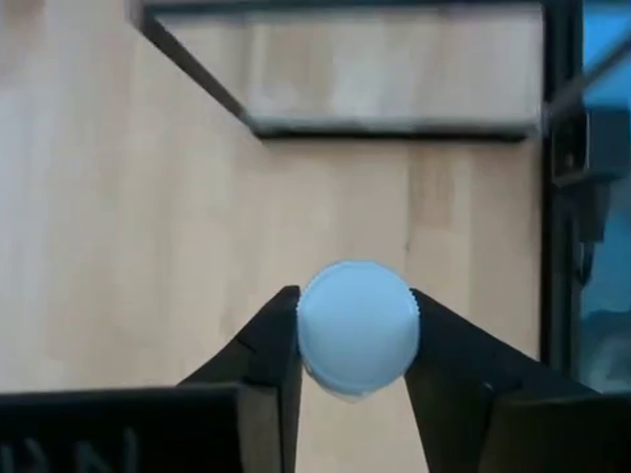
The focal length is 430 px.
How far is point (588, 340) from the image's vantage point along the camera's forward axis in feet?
0.987

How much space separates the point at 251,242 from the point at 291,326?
0.844 ft

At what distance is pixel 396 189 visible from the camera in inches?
12.89

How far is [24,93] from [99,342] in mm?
232

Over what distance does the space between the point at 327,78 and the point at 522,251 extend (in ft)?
0.619

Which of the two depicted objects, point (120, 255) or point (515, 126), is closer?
point (515, 126)

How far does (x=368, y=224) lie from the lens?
0.328 metres

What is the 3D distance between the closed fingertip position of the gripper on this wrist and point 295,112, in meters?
0.217

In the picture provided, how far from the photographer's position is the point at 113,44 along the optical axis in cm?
37.0

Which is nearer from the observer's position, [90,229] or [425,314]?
[425,314]

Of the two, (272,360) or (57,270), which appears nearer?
(272,360)

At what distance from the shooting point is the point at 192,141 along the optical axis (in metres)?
0.353

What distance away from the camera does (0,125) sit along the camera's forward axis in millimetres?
379

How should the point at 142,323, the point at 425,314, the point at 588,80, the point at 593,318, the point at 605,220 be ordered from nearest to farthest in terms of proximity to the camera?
the point at 425,314
the point at 588,80
the point at 605,220
the point at 593,318
the point at 142,323

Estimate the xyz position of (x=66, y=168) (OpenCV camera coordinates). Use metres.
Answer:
(-0.216, -0.059, 0.367)

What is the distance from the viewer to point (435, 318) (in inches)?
3.48

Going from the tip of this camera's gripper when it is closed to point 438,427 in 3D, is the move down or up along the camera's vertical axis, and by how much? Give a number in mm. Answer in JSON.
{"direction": "down", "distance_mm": 18}

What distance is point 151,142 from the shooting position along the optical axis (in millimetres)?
358

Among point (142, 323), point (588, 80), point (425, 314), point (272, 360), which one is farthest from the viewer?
point (142, 323)

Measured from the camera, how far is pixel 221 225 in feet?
1.128

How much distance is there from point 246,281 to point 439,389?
0.268 metres

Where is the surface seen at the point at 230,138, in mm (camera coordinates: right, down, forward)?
(-70, -80, 349)

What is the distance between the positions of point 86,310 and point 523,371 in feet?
1.207

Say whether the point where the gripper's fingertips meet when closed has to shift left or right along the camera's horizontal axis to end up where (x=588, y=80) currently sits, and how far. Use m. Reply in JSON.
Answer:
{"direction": "right", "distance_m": 0.126}

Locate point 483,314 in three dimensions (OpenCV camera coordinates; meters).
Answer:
(0.123, 0.058, 0.312)

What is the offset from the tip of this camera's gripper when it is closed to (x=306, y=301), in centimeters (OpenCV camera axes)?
(-1.2, -0.7, -2.0)

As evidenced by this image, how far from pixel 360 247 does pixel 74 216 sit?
0.805 ft
